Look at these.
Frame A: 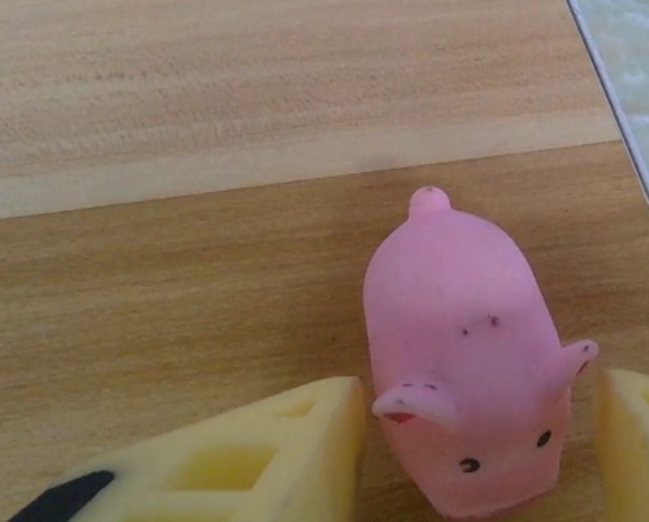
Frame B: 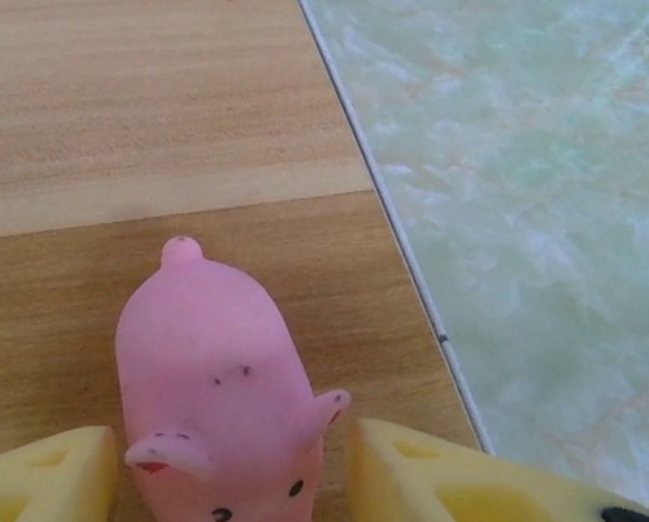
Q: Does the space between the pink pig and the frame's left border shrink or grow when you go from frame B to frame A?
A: grow
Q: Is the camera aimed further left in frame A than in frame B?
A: yes
